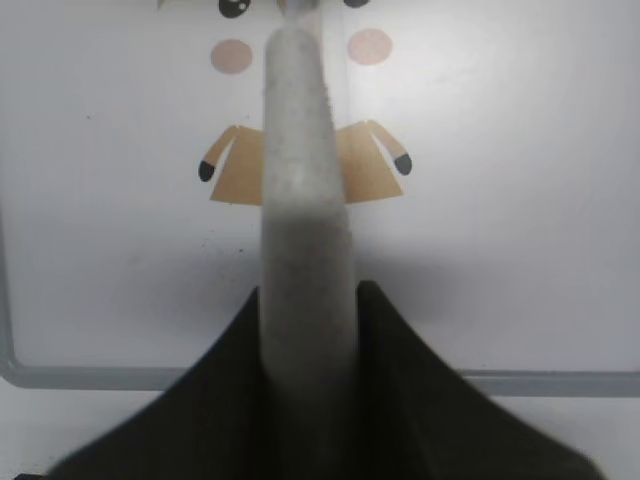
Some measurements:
range point (571, 413) to point (254, 302) (m): 0.11
depth at point (254, 302) (m): 0.11
depth reading for point (296, 313) (m): 0.09
point (324, 455) vs point (571, 413) closest: point (324, 455)
point (294, 383) depth estimate (m): 0.09
distance camera to point (91, 419) (m): 0.18
